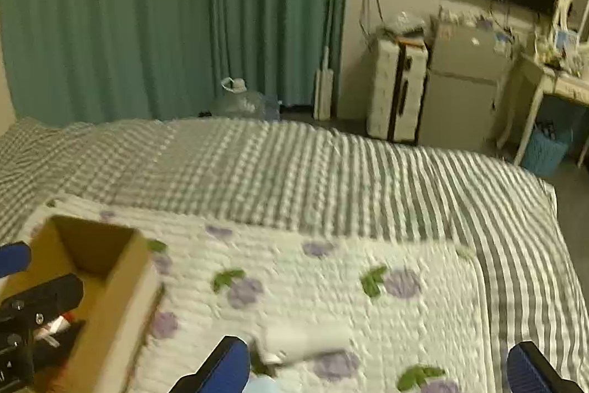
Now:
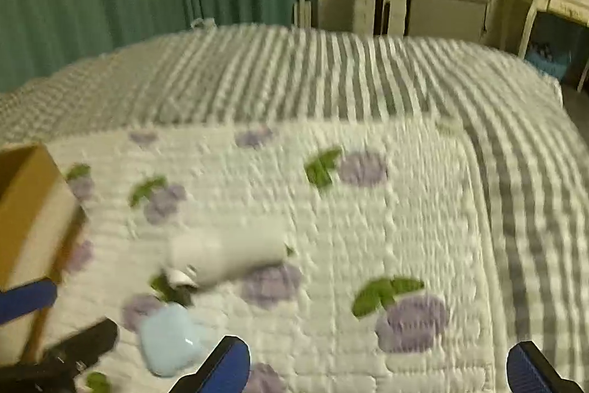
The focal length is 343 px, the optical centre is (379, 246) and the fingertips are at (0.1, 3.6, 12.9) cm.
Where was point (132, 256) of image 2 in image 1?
[216, 332]
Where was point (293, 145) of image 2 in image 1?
[350, 260]
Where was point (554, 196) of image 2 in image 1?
[536, 310]
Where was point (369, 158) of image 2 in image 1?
[407, 276]
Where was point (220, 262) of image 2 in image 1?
[304, 349]
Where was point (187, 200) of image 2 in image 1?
[265, 293]
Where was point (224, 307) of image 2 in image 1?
[301, 379]
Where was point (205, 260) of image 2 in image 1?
[292, 347]
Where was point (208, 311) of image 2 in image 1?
[288, 382]
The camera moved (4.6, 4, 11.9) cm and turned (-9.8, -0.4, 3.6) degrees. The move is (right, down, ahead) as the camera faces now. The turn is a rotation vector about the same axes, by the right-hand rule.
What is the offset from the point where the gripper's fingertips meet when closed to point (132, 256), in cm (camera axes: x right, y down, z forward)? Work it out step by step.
Same point in image 1: (216, 332)
Lens distortion: too large to triangulate
Depth ~ 25.2 cm
Right of the camera ~ -22.4 cm
Down from the camera ~ 0.9 cm
From the fingertips = (right, down, depth) - fingertips = (-22.4, 0.9, 25.2) - (0.1, 3.6, 12.9) = (-22.5, -2.7, 12.3) cm
Between the fingers? no
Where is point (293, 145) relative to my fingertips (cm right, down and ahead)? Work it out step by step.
Same point in image 1: (350, 260)
Lens distortion: too large to triangulate
Depth ~ 30.4 cm
Right of the camera ~ -8.0 cm
Down from the camera ~ -9.5 cm
From the fingertips = (right, down, depth) - fingertips = (-8.0, -9.5, 30.4) - (0.1, 3.6, 12.9) = (-8.1, -13.1, 17.5) cm
Between the fingers? no
